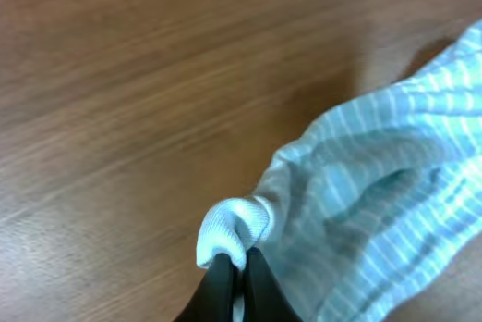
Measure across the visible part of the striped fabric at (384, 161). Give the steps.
Actual size ≈ 12.7 cm
Endpoints: (340, 106), (457, 251)
Apparent size = √((457 − 340)² + (251 − 106)²) = 186 px
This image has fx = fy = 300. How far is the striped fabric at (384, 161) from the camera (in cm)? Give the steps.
Depth = focal length × actual size ÷ apparent size = 300 × 12.7 ÷ 186 = 20.5 cm
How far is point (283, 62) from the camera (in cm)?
20.2
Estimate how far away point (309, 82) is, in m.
0.20
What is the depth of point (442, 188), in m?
0.20
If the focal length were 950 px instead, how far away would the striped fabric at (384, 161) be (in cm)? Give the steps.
Depth = focal length × actual size ÷ apparent size = 950 × 12.7 ÷ 186 = 64.9 cm
